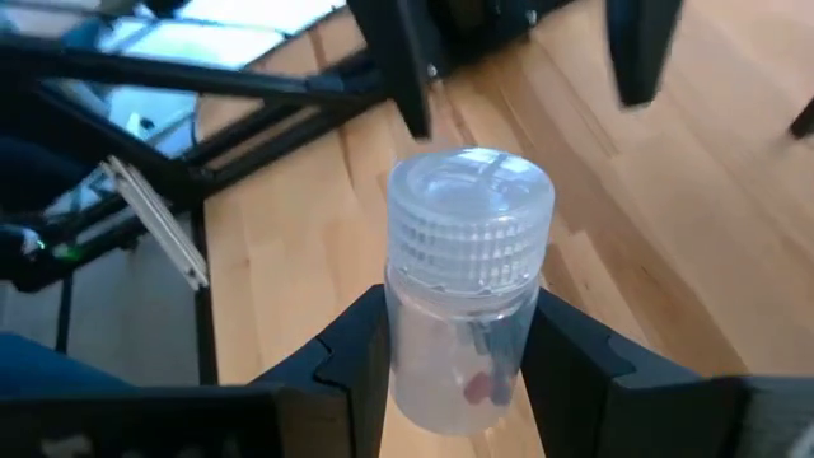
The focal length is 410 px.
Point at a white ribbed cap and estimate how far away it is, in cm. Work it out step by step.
Location: (471, 195)
Edge pixels: (388, 221), (550, 221)
Apparent size = 550 − 388 = 162 px
Real size ≈ 3.1 cm
Depth = focal length × real size / apparent size = 410 × 3.1 / 162 = 7.8 cm
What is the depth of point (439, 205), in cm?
7.5
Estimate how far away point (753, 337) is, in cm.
26.6
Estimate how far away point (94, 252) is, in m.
0.50
